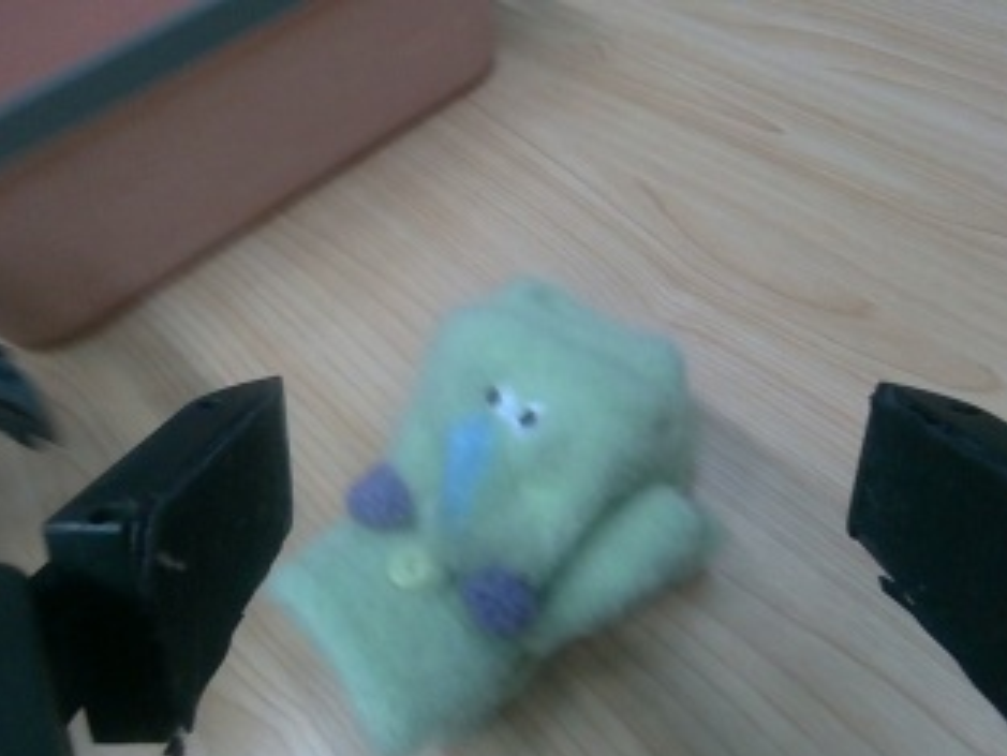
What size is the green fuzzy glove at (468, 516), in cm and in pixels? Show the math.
Physical span ≈ 10.7 cm
Edges: (307, 631), (680, 367)
Apparent span = √((680 − 307)² + (631 − 367)²) = 457 px
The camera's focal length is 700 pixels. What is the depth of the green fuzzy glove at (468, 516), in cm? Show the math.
Depth = focal length × physical span ÷ apparent span = 700 × 10.7 ÷ 457 = 16.4 cm
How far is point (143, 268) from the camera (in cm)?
26.6
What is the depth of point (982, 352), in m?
0.21
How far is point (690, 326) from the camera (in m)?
0.23
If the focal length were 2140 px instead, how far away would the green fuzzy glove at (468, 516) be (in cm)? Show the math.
Depth = focal length × physical span ÷ apparent span = 2140 × 10.7 ÷ 457 = 50.1 cm
